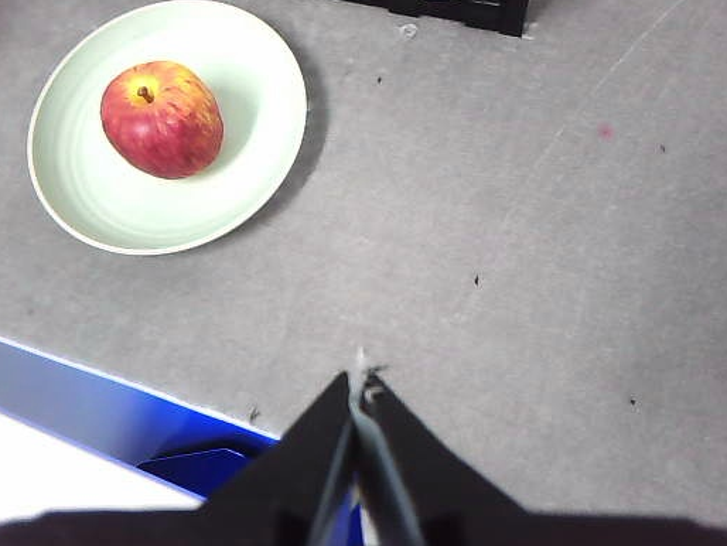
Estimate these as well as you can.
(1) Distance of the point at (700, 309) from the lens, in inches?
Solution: The camera is 15.0 in from the point at (700, 309).
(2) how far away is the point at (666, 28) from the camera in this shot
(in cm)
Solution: It's about 44.0 cm away.
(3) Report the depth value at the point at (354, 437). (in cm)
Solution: Depth: 11.4 cm.
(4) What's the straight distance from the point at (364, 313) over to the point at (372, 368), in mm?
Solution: My estimate is 36 mm.
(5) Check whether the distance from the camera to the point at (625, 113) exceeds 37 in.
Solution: nope
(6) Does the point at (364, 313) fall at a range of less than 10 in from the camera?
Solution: nope
